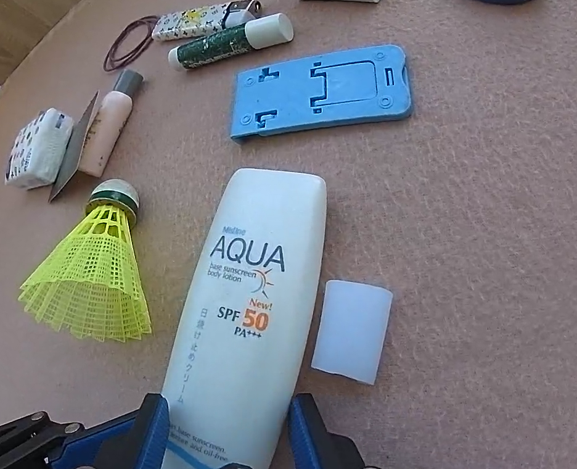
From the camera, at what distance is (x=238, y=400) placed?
0.106 metres

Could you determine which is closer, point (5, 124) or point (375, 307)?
point (375, 307)

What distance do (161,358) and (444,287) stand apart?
12.0cm

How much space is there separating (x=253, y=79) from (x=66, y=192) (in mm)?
160

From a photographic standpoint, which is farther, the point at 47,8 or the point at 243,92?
the point at 47,8

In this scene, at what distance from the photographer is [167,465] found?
4.07 inches

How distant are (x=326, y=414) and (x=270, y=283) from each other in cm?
4.8

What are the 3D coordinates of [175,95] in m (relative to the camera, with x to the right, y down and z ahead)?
(-0.060, -0.081, 0.200)

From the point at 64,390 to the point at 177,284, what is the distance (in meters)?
0.112

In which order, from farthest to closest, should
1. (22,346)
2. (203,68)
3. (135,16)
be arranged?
(135,16) > (22,346) > (203,68)

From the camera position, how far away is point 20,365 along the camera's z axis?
0.220m

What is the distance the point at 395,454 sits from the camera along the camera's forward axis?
0.102 m

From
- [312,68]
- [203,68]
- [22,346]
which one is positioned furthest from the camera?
[22,346]

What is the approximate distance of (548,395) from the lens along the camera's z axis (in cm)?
8.7

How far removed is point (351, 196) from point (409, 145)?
0.094 ft

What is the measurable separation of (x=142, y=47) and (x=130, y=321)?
0.197 m

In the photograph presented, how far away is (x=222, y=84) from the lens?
0.604 ft

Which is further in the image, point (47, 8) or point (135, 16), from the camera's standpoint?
point (47, 8)

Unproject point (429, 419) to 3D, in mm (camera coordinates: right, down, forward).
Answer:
(46, 54, 102)

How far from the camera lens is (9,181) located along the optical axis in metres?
0.247

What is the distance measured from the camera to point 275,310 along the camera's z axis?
0.373 ft

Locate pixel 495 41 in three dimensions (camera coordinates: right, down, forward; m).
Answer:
(0.085, -0.081, 0.123)

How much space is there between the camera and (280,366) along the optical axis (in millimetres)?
110
